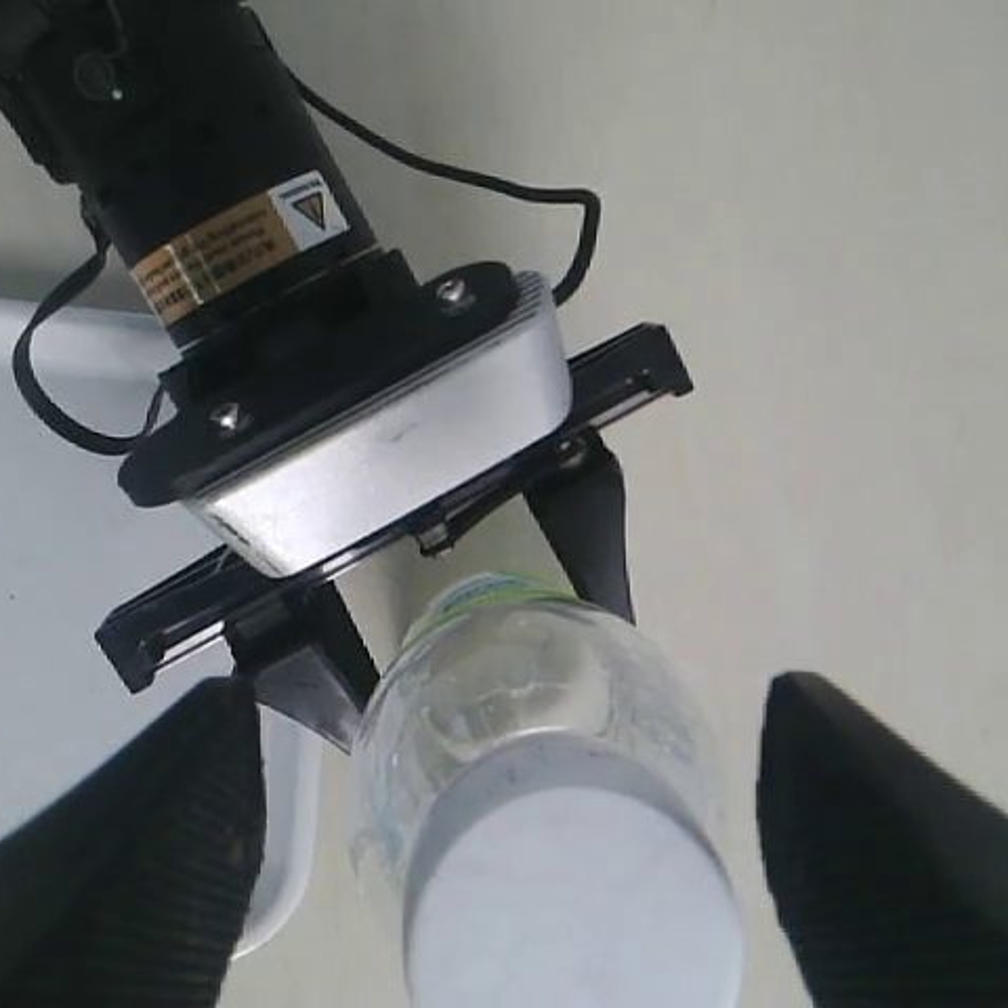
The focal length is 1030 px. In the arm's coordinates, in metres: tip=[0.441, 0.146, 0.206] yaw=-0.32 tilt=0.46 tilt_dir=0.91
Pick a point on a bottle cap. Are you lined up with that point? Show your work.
Bottle cap: pixel (570, 906)
Going straight down, the gripper lands at: (511, 747)
Offset right in the image ≈ 0.005 m
Offset up in the image ≈ -0.015 m
Image right, in the arm's axes = (cos(yaw), sin(yaw)) = (cos(-0.32), sin(-0.32)) = (0.949, -0.315)
Image up, in the arm's axes = (-sin(yaw), cos(yaw)) = (0.315, 0.949)
Move = offset right · image right + offset up · image up = 0.005 · (0.949, -0.315) + (-0.015) · (0.315, 0.949) = (0.000, -0.016) m
Target = tip + move = (0.441, 0.146) + (0.000, -0.016) = (0.441, 0.130) m
Distance to move = √(0.000² + (-0.016)²) = 0.016 m
Lined up (within 0.02 m)? 0.016 < 0.02, so yes
